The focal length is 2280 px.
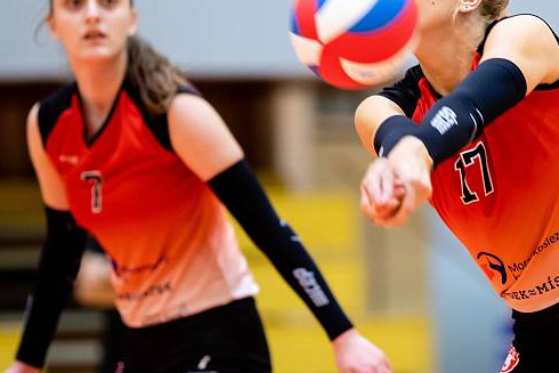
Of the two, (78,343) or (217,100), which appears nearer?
(78,343)

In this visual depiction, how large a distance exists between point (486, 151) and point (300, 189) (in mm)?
11423

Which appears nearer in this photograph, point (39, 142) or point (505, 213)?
point (505, 213)

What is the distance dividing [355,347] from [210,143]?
2.29 ft

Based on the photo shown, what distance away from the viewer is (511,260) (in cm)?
553

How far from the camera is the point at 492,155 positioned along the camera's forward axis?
5345 mm

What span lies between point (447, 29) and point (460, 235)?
750 millimetres

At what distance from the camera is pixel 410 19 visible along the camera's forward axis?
4907 millimetres

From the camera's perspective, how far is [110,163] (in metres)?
6.53

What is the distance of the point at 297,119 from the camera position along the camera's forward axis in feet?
54.3

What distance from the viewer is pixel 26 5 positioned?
14.6 metres

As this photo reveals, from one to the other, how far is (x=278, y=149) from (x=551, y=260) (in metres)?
11.3

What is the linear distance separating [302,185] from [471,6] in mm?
11658

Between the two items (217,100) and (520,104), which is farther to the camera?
(217,100)

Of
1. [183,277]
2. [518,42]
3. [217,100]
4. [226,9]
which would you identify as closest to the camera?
[518,42]

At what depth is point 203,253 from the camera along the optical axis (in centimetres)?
658

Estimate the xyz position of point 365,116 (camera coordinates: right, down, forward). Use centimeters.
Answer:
(19, -15, 506)

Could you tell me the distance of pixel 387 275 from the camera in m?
16.8

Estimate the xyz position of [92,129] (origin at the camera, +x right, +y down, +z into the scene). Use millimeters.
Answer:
(-544, -167, 6658)

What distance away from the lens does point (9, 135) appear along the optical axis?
1876 centimetres

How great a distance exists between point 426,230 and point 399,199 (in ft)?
40.9

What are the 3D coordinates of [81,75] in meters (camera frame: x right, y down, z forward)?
(-0.58, -0.32, 6.66)

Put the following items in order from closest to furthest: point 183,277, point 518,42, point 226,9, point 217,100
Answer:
1. point 518,42
2. point 183,277
3. point 226,9
4. point 217,100
